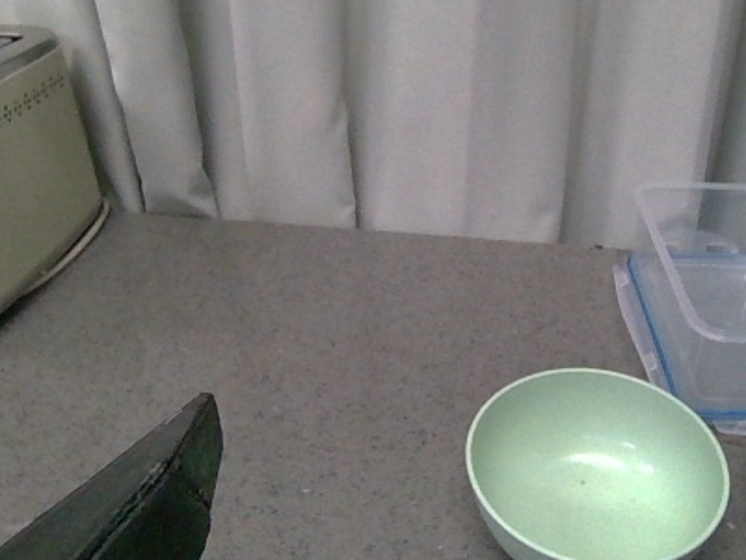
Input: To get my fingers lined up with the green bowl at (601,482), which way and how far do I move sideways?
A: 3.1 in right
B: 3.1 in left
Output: A
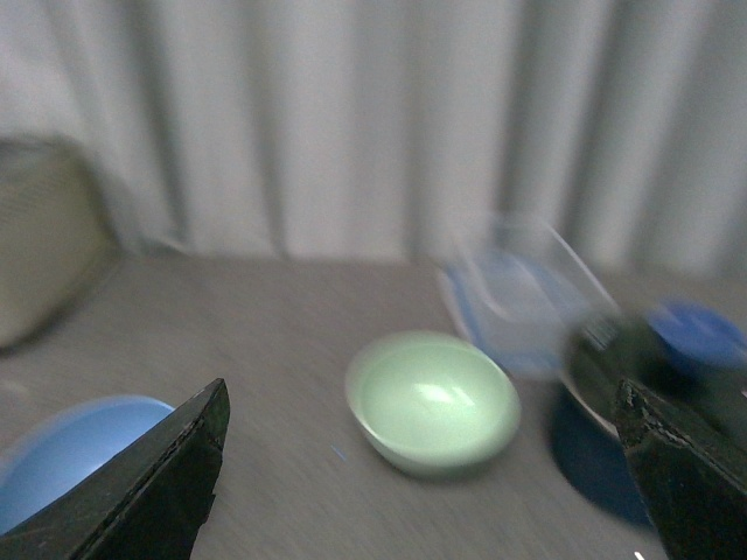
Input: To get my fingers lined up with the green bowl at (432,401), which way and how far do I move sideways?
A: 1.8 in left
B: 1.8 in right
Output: B
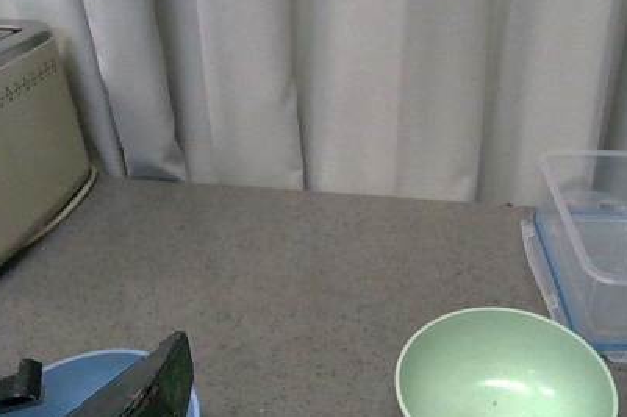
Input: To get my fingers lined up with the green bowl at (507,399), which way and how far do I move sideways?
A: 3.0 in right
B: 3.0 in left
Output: A
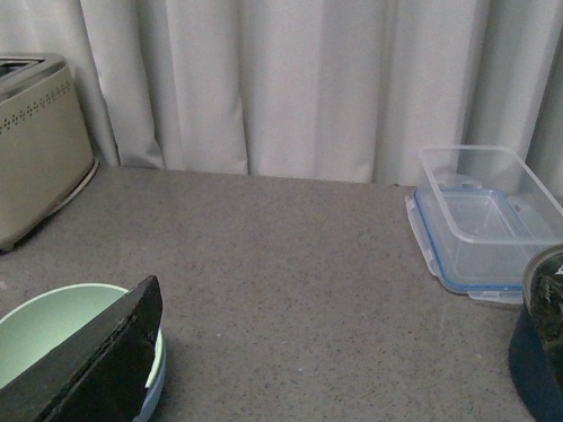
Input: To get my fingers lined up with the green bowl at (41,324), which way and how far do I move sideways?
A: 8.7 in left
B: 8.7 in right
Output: A
